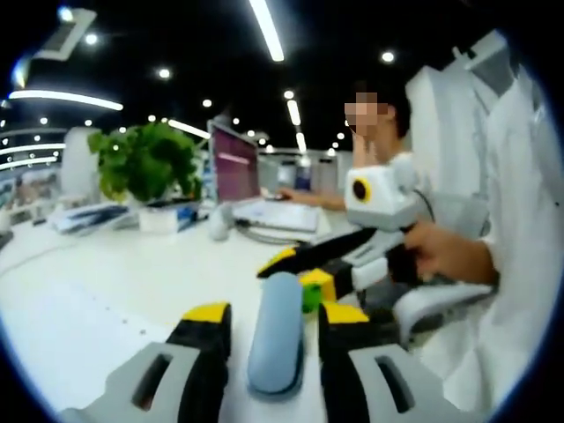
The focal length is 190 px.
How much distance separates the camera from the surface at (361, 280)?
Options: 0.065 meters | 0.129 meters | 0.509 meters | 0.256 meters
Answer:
0.129 meters
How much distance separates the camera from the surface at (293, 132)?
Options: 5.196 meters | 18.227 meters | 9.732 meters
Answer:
5.196 meters
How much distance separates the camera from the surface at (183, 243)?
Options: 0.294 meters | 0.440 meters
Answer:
0.294 meters
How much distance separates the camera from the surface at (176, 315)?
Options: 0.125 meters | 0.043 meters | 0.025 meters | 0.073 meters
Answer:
0.125 meters
